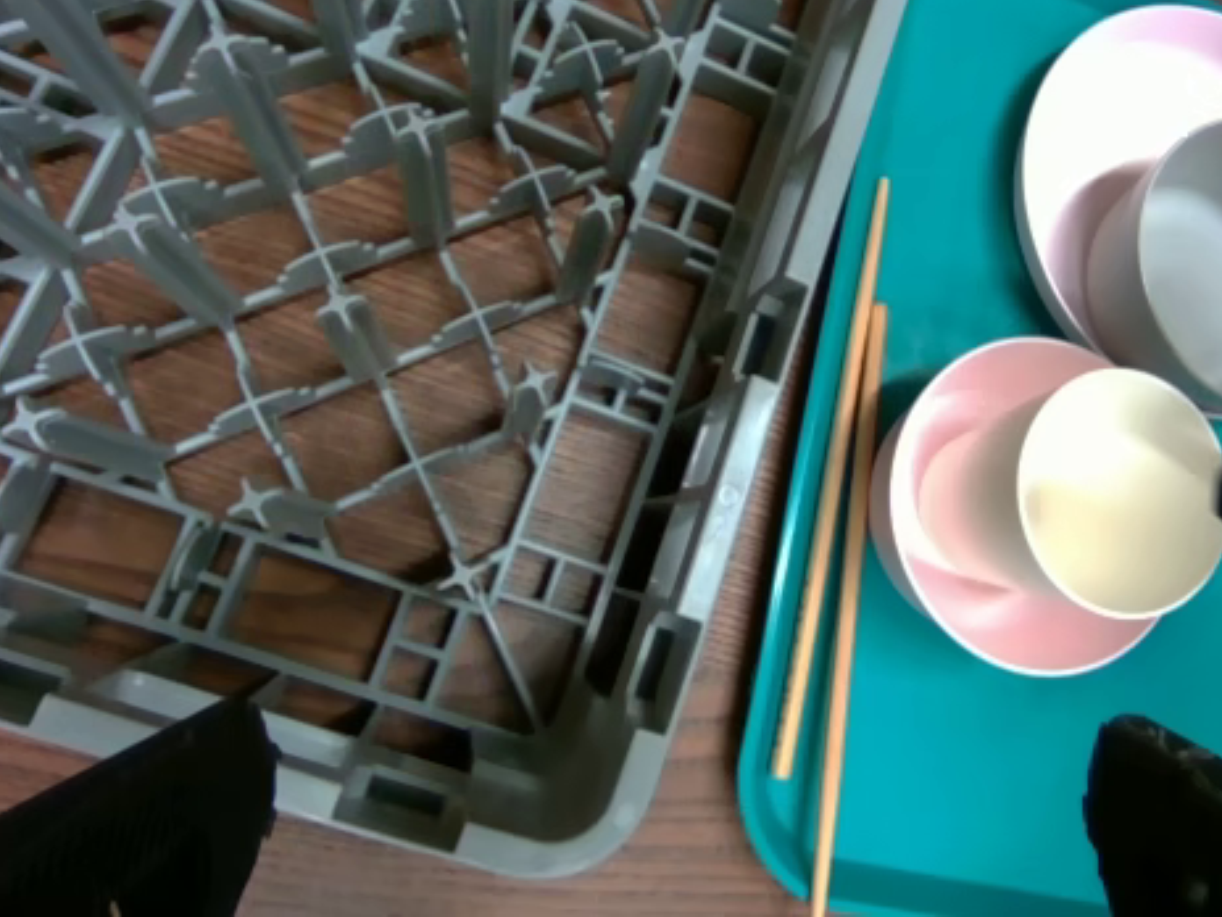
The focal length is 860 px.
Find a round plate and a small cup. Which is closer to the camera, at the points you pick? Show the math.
Round plate: pixel (1170, 69), depth ~ 38.5 cm
Small cup: pixel (1065, 496), depth ~ 26.9 cm
Compare the depths: 26.9 < 38.5
Closer: small cup
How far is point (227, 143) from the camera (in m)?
0.301
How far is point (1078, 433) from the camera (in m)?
0.269
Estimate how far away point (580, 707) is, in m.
0.273
